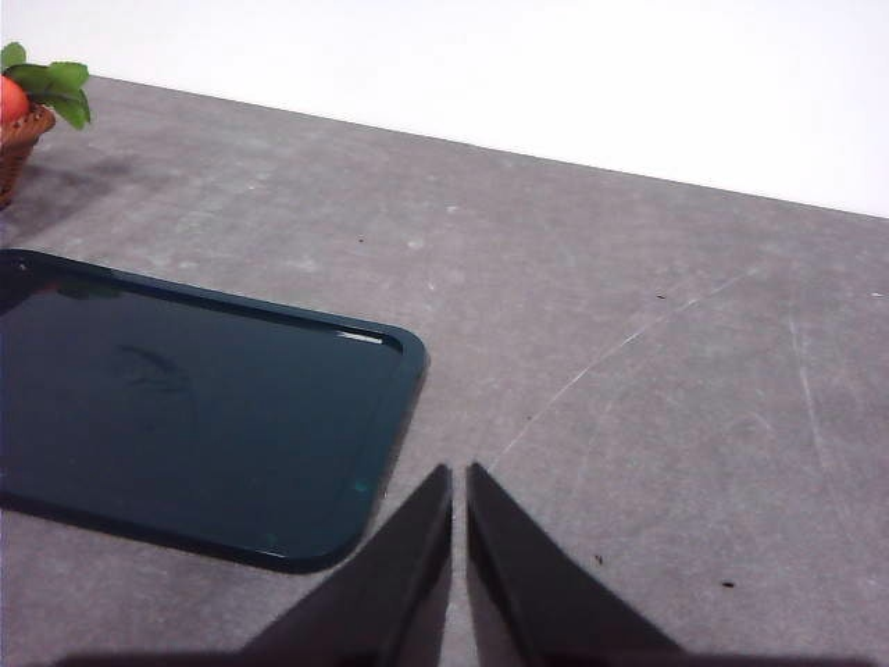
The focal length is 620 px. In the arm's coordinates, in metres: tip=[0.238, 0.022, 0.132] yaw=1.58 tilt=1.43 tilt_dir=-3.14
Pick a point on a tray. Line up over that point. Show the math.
Tray: at (182, 416)
Going straight down, the gripper lands: below the picture
Offset right in the picture ≈ -0.117 m
Offset up in the picture ≈ 0.138 m
Picture right, in the arm's axes = (cos(yaw), sin(yaw)) = (cos(1.58), sin(1.58)) = (-0.009, 1.000)
Picture up, in the arm's axes = (-sin(yaw), cos(yaw)) = (-1.000, -0.009)
Move = offset right × picture right + offset up × picture up = -0.117 × (-0.009, 1.000) + 0.138 × (-1.000, -0.009) = (-0.137, -0.118) m
Goal = tip + move = (0.238, 0.022) + (-0.137, -0.118) = (0.101, -0.096) m
Distance to move = √((-0.137)² + (-0.118)²) = 0.181 m
Lined up before the move (within 0.02 m)? 0.181 ≥ 0.02, so no
